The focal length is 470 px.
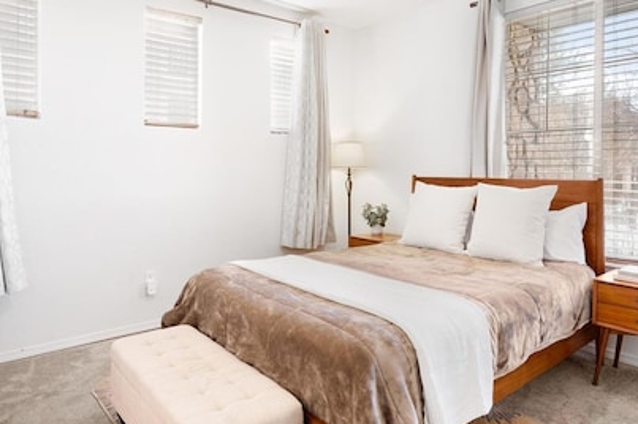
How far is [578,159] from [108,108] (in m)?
3.38

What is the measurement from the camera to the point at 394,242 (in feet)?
12.0

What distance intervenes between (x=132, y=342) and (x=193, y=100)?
2.21 metres

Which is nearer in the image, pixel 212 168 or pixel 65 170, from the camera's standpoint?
pixel 65 170

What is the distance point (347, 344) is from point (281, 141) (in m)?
3.03

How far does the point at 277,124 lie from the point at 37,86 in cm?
189

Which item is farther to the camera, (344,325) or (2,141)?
(2,141)

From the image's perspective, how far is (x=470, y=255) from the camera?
2962 millimetres

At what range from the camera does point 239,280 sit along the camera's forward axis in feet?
8.03

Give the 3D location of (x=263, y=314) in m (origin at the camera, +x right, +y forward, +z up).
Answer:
(-0.22, 2.05, -0.42)

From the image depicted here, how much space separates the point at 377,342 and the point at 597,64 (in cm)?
258

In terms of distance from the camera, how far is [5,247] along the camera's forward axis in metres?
3.07

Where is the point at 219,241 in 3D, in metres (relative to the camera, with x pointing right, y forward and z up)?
(-0.83, 4.13, -0.23)

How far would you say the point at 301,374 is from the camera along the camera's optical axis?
1781mm

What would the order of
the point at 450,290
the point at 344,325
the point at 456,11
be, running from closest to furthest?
the point at 344,325 → the point at 450,290 → the point at 456,11

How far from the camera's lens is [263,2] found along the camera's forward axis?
4.18 m

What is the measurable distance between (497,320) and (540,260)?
2.99 ft

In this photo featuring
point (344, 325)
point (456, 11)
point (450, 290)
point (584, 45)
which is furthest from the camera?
point (456, 11)

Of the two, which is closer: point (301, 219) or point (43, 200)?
point (43, 200)

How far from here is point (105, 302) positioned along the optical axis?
11.9 feet

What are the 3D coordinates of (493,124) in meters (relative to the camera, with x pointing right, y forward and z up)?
(1.35, 3.45, 0.68)

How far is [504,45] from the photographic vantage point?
11.4ft

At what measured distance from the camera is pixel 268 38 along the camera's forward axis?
167 inches
